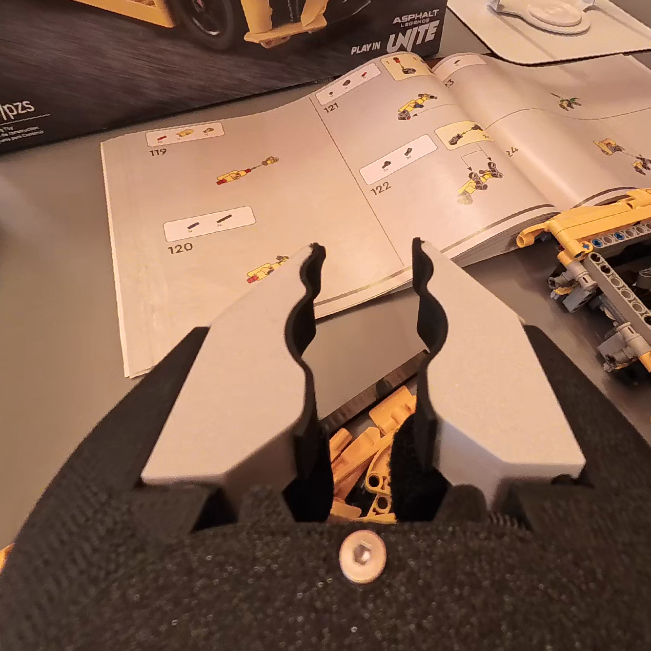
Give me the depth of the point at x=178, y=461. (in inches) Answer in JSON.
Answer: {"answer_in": 2.8}
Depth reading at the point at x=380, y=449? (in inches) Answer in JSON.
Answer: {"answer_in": 7.2}
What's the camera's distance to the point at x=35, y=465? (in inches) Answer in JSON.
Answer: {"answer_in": 7.8}
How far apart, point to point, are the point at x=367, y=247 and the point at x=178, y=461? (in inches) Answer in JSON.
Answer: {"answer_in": 7.5}
